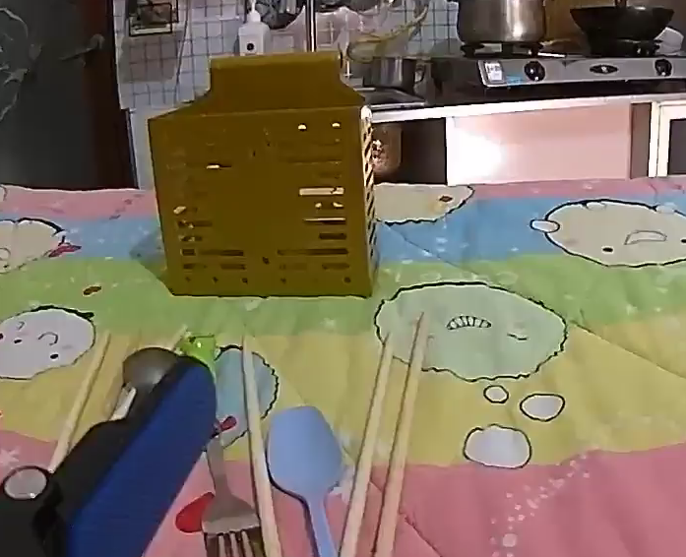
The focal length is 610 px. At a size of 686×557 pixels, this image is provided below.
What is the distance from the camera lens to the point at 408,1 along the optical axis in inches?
64.74

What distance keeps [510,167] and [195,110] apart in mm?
1085

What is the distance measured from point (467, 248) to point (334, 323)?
14.8 cm

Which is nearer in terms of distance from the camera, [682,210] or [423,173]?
[682,210]

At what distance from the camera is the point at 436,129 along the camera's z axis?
1.300 metres

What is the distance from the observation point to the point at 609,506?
206mm

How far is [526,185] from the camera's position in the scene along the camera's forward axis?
0.579 m

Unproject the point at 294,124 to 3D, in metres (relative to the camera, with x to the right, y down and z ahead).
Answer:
(-0.032, -0.097, 0.381)

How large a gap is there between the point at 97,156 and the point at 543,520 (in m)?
1.758

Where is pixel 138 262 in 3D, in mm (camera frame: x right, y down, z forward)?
(-170, -9, 483)

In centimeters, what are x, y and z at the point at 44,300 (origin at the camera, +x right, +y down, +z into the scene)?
(-23.3, 2.5, 43.2)

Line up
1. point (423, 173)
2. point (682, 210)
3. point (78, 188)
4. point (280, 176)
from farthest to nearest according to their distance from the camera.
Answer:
point (78, 188) > point (423, 173) > point (682, 210) > point (280, 176)

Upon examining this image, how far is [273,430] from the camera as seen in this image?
0.891 feet

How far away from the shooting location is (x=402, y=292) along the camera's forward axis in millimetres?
402

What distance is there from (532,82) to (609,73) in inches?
9.34

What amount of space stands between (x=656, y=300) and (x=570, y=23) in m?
1.601

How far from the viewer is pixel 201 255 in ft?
1.398

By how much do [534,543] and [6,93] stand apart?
1.877 meters

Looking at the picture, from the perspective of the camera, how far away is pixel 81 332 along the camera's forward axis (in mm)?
385

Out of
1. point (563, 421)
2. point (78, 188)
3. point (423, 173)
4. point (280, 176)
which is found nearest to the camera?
point (563, 421)

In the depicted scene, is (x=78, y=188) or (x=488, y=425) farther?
(x=78, y=188)

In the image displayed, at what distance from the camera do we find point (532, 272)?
0.411 m

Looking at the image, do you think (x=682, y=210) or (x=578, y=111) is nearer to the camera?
(x=682, y=210)
